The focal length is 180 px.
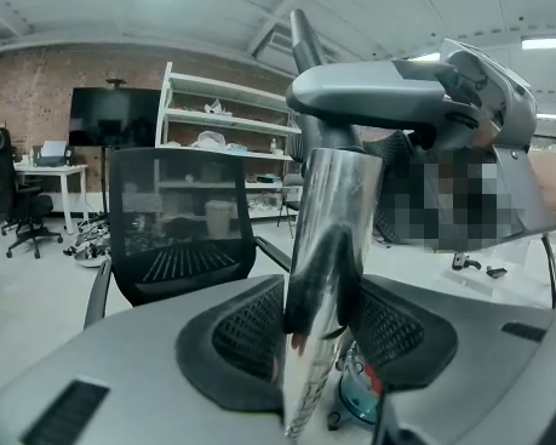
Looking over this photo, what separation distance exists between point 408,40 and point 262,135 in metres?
2.931

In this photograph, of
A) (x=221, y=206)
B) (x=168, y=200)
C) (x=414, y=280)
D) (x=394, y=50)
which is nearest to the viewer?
(x=168, y=200)

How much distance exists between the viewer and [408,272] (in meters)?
1.705

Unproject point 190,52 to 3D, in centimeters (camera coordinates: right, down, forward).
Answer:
(-157.2, -260.5, 216.3)

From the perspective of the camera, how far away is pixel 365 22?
4.568 ft

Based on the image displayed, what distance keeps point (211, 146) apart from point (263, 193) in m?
1.280

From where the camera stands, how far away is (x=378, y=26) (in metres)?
1.380

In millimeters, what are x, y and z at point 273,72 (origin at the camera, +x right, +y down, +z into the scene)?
(-208, -2754, 2760)

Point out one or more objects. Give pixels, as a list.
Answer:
- shiny silver metal vacuum wand (324, 243)

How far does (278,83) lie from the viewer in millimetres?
2875

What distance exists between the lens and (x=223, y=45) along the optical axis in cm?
242.9

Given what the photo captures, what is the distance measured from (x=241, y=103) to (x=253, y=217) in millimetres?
1940

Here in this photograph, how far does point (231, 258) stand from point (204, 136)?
213.0 cm

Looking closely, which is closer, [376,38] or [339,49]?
[376,38]

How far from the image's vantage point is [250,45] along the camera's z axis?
2.297 metres

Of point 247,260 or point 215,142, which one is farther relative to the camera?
point 215,142

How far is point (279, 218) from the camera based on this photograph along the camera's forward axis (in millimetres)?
2972

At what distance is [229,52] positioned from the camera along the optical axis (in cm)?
229.9
